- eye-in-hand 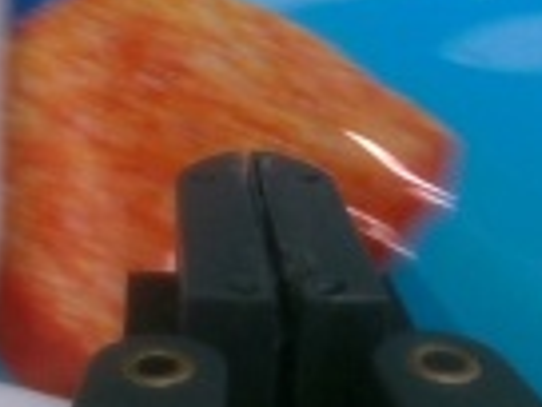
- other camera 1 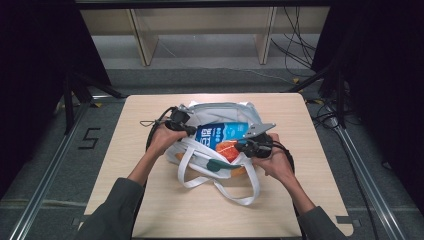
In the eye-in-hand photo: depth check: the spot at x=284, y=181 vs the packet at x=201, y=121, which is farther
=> the packet at x=201, y=121
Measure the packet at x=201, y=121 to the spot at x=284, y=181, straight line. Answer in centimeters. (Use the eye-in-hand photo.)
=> 3.9 cm
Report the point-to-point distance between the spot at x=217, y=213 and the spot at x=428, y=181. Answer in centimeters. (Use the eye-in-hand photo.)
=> 4.1 cm
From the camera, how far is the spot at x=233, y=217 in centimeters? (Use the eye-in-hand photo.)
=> 9.1 cm
